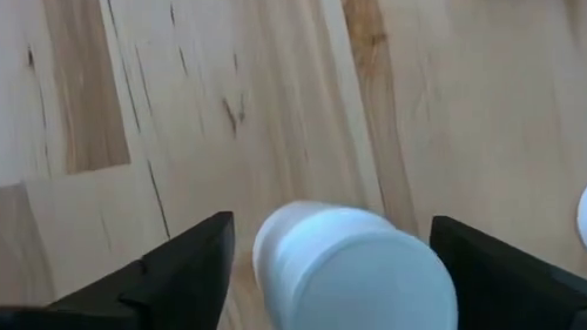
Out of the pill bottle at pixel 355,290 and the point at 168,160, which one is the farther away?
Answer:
point at 168,160
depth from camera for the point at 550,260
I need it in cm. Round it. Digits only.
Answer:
16
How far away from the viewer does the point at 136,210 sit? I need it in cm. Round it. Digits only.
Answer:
14
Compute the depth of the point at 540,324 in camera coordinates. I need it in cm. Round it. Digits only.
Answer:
6
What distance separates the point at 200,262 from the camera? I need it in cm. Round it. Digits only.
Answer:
8
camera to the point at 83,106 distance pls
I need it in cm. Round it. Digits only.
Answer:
14
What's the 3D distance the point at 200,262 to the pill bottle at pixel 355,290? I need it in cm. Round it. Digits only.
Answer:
3
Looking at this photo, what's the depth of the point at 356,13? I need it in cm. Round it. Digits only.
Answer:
16
